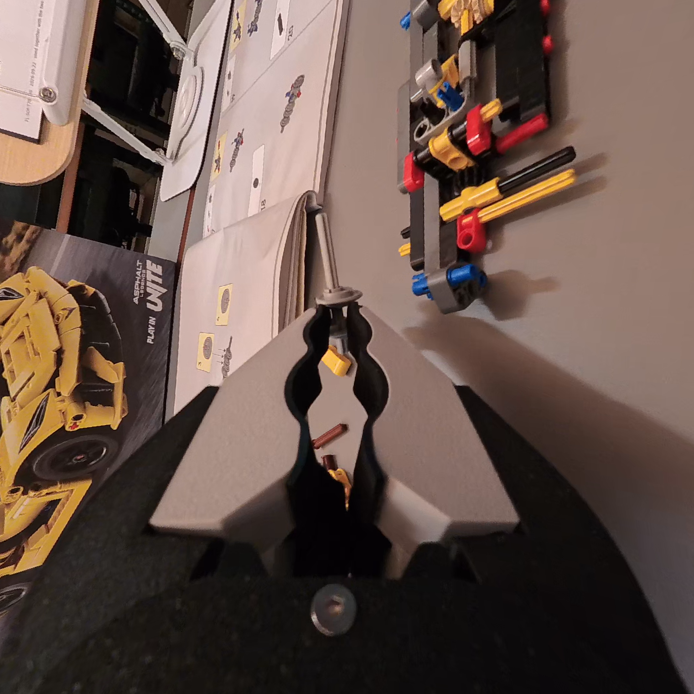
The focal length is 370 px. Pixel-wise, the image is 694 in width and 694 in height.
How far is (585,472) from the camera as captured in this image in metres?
0.11

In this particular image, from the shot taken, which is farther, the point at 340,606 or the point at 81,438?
the point at 81,438

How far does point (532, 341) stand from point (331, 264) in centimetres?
7.7

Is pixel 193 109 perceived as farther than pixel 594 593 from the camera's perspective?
Yes

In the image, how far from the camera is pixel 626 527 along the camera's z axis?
0.329 feet

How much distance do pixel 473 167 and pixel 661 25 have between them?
5.9 cm

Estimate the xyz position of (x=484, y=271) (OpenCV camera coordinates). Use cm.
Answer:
(5.2, -2.8, 14.1)

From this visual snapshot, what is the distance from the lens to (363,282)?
191mm

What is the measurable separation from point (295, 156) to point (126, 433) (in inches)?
12.25

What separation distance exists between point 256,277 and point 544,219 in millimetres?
170

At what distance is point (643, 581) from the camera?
3.78 inches

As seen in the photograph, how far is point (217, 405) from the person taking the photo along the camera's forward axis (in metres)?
0.09

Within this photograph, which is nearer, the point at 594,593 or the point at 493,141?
the point at 594,593

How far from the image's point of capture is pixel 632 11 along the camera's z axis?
0.383 feet

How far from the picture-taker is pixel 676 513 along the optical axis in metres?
0.09

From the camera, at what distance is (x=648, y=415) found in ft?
0.33

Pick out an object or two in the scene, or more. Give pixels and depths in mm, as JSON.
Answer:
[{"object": "open instruction booklet", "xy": [282, 106], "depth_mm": 272}, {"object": "thin grey axle", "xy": [324, 243], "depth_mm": 143}, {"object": "white stand", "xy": [192, 82], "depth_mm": 446}, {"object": "yellow car", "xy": [21, 413], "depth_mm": 317}, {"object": "grey disc", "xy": [339, 294], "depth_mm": 140}]

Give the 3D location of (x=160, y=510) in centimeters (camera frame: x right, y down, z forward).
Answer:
(-3.4, 2.9, 6.5)
